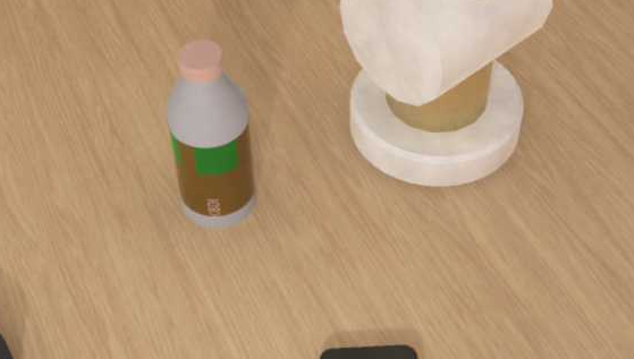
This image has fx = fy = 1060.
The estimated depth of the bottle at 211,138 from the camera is 74.9 centimetres.
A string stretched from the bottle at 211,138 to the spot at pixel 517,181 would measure 25.8 centimetres.
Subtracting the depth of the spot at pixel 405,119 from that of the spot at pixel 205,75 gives -12.3 centimetres.
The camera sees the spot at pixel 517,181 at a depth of 85.4 centimetres.
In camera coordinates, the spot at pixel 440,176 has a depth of 83.7 centimetres.
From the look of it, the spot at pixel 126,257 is 80.9 centimetres from the camera.
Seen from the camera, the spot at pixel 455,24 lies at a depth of 73.6 centimetres.
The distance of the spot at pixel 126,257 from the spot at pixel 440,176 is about 25.2 centimetres.
